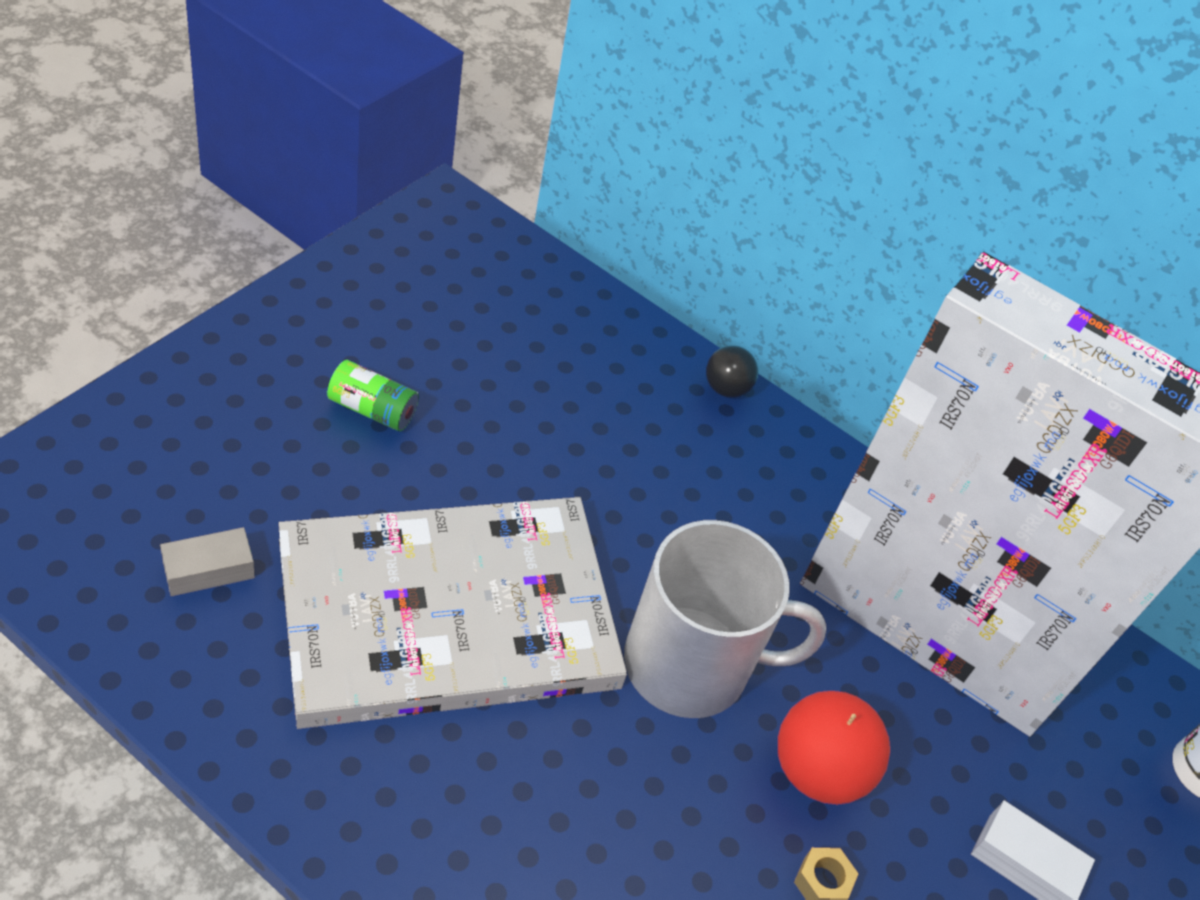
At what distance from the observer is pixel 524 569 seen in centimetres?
92.5

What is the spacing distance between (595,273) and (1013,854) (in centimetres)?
58.4

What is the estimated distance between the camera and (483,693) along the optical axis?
863mm

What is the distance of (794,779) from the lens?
847mm

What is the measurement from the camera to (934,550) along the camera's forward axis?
87.7 cm

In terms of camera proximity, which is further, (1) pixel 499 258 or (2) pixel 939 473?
(1) pixel 499 258

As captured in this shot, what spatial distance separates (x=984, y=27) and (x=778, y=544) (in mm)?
426

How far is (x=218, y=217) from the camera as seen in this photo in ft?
8.040

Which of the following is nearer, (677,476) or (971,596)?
(971,596)

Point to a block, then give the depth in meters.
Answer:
(1032, 855), 0.848 meters

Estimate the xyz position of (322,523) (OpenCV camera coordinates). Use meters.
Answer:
(-0.194, 0.051, 0.921)

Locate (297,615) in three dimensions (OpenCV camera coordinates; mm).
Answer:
(-200, 109, 872)

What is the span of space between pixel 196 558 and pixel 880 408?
27.26 inches

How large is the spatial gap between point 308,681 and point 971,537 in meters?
0.436

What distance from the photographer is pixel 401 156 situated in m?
2.267

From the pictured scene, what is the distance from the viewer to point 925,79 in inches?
41.93

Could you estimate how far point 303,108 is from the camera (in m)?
2.184

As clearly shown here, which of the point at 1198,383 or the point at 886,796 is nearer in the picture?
the point at 1198,383
